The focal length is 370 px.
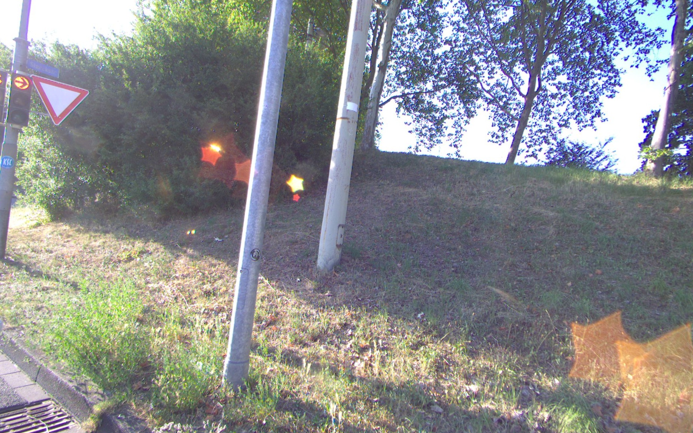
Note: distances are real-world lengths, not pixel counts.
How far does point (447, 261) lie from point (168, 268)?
4643 mm

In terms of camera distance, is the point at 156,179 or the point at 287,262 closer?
the point at 287,262

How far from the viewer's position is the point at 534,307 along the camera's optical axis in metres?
4.54

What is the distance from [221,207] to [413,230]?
489 cm

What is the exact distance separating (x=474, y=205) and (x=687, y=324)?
16.0ft

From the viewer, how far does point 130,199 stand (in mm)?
8194

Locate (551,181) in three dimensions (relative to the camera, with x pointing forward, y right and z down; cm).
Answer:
(978, 542, -89)

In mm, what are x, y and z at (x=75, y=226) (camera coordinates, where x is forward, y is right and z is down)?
(9326, -6788, 240)

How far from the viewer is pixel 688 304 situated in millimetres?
4362

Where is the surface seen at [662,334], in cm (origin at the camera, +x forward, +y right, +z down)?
(390, 339, 122)

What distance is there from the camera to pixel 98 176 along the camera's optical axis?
9633 millimetres

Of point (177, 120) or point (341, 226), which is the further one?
point (177, 120)

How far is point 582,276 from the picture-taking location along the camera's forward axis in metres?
5.37

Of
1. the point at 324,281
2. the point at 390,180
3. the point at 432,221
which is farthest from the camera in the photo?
the point at 390,180

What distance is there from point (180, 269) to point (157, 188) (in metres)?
2.94

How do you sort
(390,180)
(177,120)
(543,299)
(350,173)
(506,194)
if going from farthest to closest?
1. (390,180)
2. (506,194)
3. (177,120)
4. (350,173)
5. (543,299)

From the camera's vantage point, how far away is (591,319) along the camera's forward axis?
4.20 m

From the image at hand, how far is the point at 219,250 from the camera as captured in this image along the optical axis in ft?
22.0

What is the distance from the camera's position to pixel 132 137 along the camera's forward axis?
27.8 ft

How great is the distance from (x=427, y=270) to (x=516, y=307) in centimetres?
146

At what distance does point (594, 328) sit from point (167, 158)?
28.6 feet

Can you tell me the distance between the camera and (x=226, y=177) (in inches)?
362
